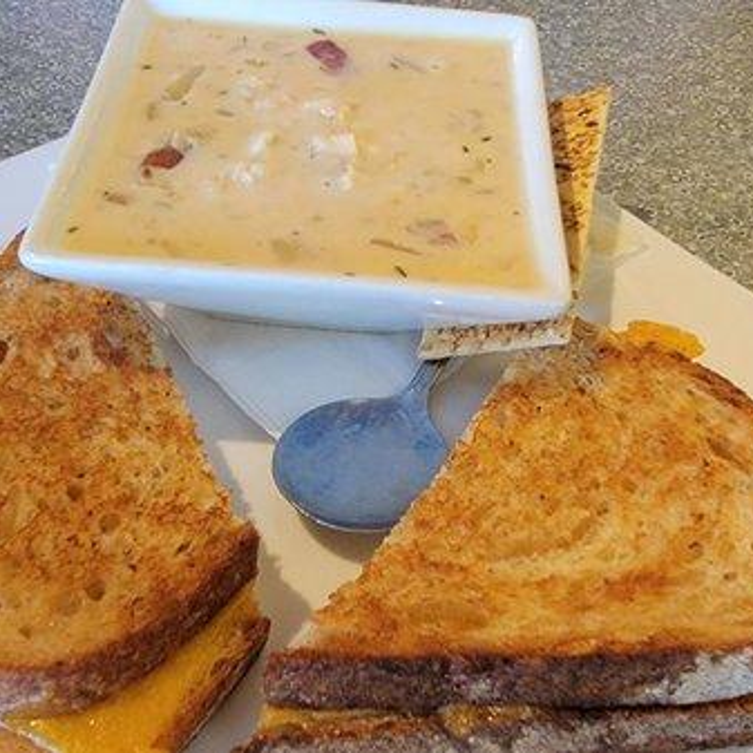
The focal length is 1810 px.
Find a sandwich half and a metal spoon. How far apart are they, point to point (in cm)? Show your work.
Sandwich half: at (588, 555), depth ≈ 38.9 cm
Metal spoon: at (363, 456), depth ≈ 41.1 cm
Gap across the image ≈ 5.3 cm
Depth gap = 41.1 − 38.9 = 2.2 cm
Total distance = √(gap across the image² + depth gap²) = √(5.3² + 2.2²) = 5.7 cm
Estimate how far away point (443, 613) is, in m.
0.372
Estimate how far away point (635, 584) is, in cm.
38.2
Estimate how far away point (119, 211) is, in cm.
42.6
